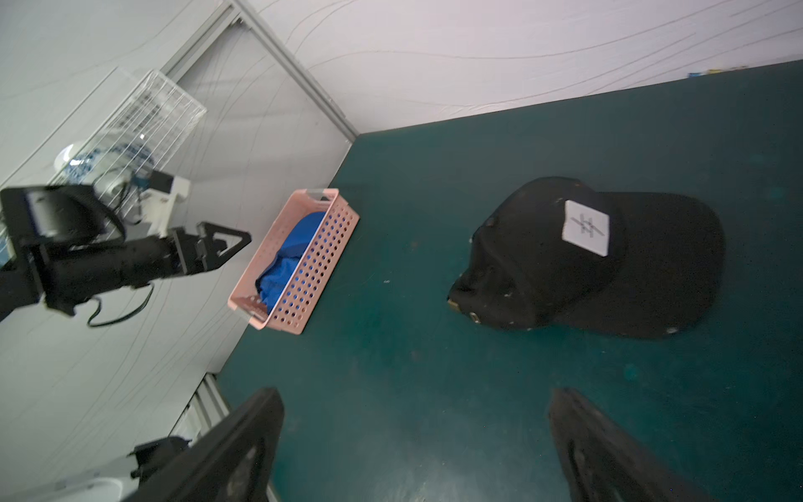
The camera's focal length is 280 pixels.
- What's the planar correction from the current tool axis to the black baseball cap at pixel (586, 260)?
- Right by 17.8 centimeters; down by 5.6 centimeters.
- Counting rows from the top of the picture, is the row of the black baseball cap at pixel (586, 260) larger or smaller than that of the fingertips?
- Smaller.
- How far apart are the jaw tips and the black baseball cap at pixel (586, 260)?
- 26.7 centimeters.
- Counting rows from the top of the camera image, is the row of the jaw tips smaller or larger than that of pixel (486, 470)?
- Smaller.
